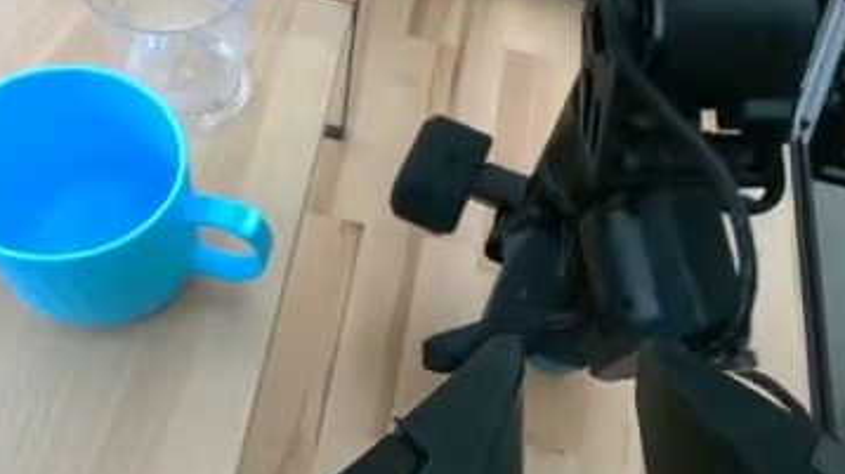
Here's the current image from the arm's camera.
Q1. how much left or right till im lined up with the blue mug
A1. Left 21.2 cm

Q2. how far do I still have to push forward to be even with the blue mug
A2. 23.2 cm

